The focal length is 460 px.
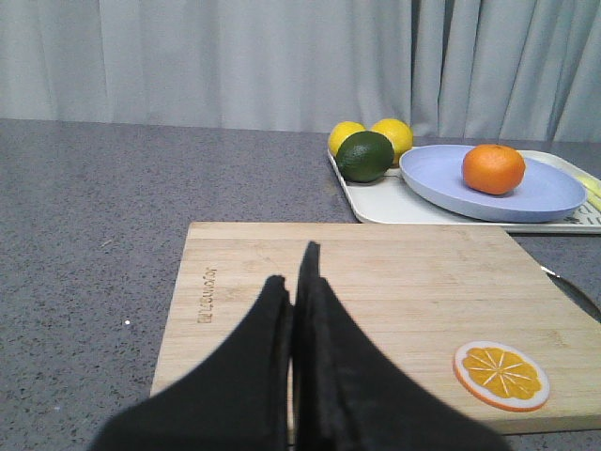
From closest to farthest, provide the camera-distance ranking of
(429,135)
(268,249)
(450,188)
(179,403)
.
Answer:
(179,403) → (268,249) → (450,188) → (429,135)

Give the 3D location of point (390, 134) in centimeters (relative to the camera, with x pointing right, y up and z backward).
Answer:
(12.8, 10.0, -66.3)

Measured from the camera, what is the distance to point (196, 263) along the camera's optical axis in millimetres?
395

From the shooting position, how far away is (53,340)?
12.87 inches

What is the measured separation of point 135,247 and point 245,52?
1.440 ft

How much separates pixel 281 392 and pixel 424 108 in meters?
0.815

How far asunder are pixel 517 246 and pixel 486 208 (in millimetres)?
61

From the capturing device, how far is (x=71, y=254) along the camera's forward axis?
42.6cm

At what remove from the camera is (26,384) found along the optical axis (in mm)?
291

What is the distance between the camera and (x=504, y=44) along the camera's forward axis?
2.627ft

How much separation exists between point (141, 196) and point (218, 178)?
0.106 metres

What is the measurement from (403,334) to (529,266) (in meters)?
0.175

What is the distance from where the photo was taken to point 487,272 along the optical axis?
418mm

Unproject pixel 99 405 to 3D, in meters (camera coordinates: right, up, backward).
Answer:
(-0.122, -0.121, -0.281)

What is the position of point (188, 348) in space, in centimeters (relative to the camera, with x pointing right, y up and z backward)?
(-7.5, -9.5, -30.5)

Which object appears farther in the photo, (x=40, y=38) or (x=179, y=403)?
(x=40, y=38)

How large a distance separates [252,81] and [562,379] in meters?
0.636

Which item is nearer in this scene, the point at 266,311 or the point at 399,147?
the point at 266,311

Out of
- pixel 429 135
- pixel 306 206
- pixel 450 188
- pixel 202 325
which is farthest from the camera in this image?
pixel 429 135

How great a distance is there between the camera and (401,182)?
0.638 metres

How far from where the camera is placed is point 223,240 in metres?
0.434

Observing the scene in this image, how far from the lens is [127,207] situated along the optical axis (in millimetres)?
520

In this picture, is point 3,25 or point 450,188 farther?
point 3,25
